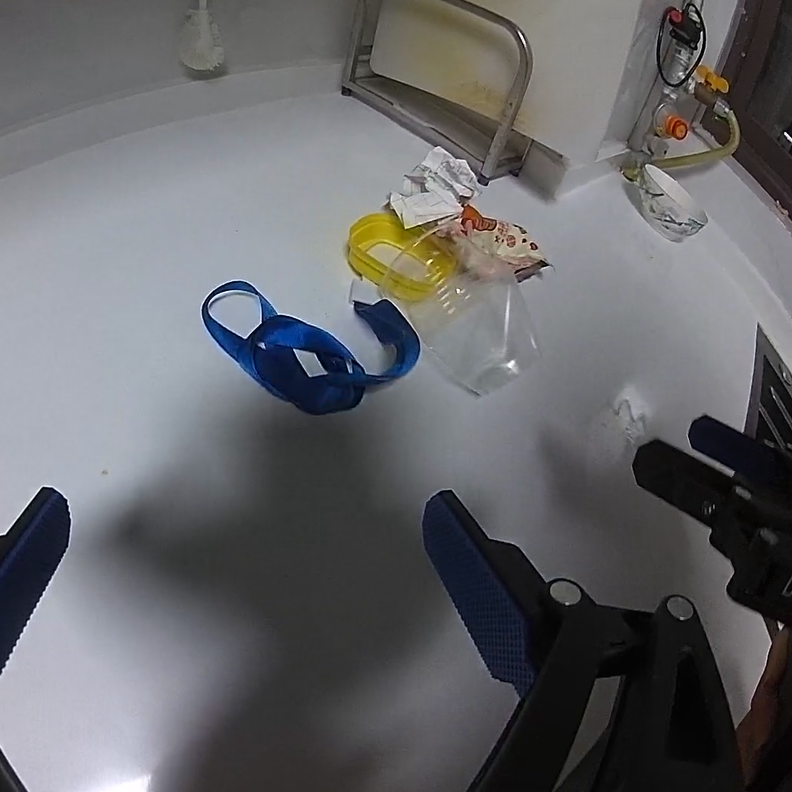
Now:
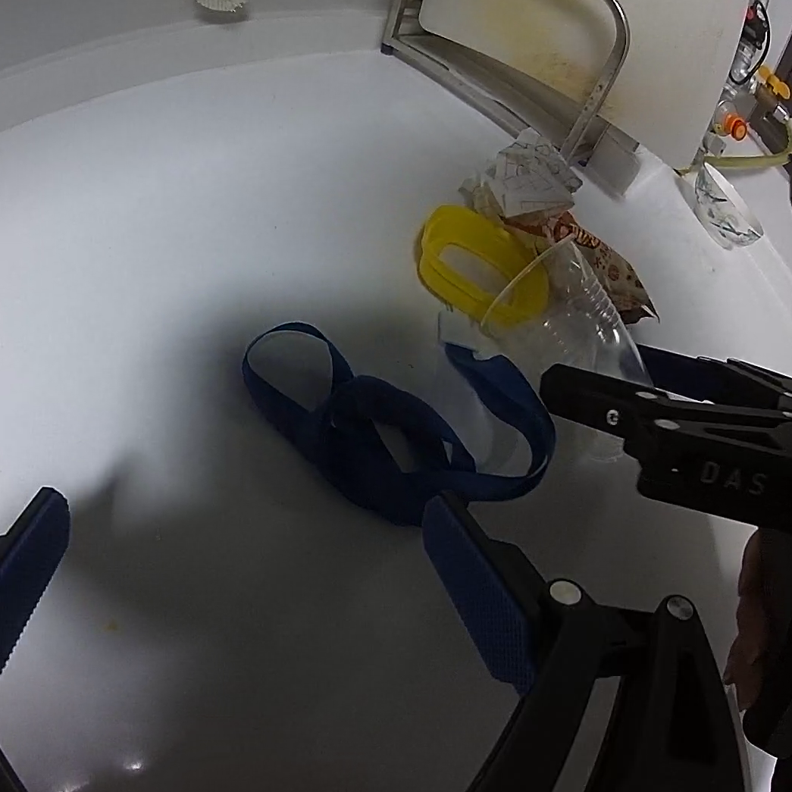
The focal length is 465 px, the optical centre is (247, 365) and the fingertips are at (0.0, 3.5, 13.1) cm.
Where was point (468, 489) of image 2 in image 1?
[350, 381]
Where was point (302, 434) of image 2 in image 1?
[238, 350]
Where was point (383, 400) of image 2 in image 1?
[298, 331]
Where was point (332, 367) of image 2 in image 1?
[261, 308]
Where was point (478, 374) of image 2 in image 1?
[372, 315]
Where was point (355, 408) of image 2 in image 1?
[280, 338]
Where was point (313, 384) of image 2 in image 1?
[248, 320]
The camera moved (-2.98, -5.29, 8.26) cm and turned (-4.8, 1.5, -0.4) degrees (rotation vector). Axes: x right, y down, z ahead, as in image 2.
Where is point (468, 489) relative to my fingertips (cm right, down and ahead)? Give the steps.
Match in image 1: (350, 381)
Lens distortion: too large to triangulate
Depth: about 14.3 cm
Right of the camera: about 7.6 cm
Down from the camera: about 4.3 cm
From the fingertips = (right, down, depth) - fingertips = (7.6, 4.3, 14.3) - (0.0, 3.5, 13.1) = (7.6, 0.8, 1.2) cm
Between the fingers? no
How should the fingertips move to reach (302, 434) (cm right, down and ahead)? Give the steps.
Match in image 1: (238, 350)
Lens distortion: small
Without the rotation = (238, 350) rotated by (4.8, -1.5, 0.4) degrees = (226, 311)
Disparity in y = 311 - 434 = -123 px
Pixels from centre = 311 - 365 = -54 px
Depth = (focal length * move down - pixels from centre * move ahead) / disparity = (465 * (-5.29) - (-54) * 8.26) / (-123) = (-2459.85 - (-446.04)) / (-123) = -2013.81 / (-123) = 16.4 cm
Right of the camera = (x - centre x) * depth / focal length = (302 - 247) * 16.4 / 465 = 1.9 cm
Down from the camera = (y - centre y) * depth / focal length = (434 - 365) * 16.4 / 465 = 2.4 cm
From the fingertips = (right, down, depth) - fingertips = (1.9, 2.4, 16.4) - (0.0, 3.5, 13.1) = (1.9, -1.1, 3.3) cm
Between the fingers? no
